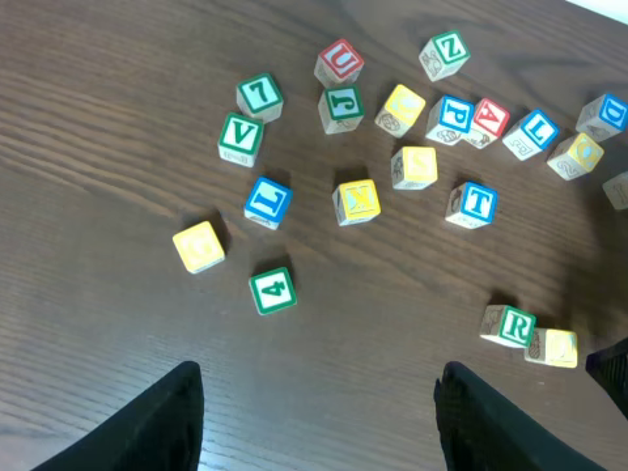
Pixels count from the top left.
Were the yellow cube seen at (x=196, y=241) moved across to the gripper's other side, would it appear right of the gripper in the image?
yes
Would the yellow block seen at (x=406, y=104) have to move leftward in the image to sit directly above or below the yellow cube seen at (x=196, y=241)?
yes
